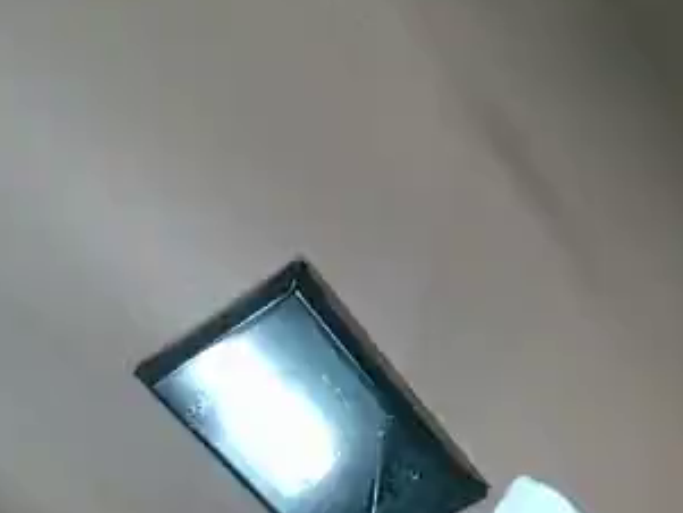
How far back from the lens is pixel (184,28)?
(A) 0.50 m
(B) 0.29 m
(A)
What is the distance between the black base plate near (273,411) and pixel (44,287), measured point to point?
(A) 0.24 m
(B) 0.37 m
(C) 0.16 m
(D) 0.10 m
(C)
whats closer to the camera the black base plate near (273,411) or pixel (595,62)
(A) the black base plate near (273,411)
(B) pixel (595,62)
(B)
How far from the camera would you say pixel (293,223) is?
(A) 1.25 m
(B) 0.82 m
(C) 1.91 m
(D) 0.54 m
(D)
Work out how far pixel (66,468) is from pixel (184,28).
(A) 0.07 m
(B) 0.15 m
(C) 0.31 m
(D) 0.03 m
(C)
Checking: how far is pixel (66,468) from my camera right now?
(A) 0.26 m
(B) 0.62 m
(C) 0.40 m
(B)
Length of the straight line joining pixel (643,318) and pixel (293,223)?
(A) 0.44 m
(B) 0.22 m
(B)
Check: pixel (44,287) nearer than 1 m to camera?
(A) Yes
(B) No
(A)
